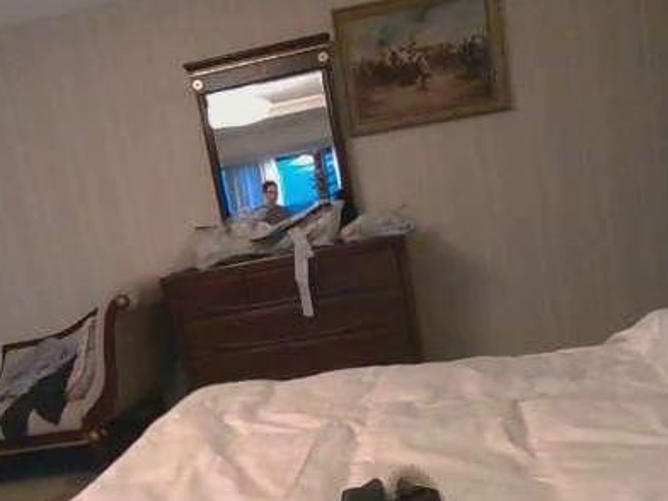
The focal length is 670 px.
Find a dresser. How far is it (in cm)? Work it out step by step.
Pixel: (242, 328)
Edges: (174, 330), (410, 298)
Size in the image = √((410 - 174)² + (330 - 298)²) = 238 px
Actual size ≈ 114.8 cm
Distance from the camera = focal length × actual size / size in the image = 670 × 114.8 / 238 = 323.2 cm
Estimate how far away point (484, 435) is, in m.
1.101
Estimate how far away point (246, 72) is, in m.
3.391
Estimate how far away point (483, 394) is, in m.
1.349
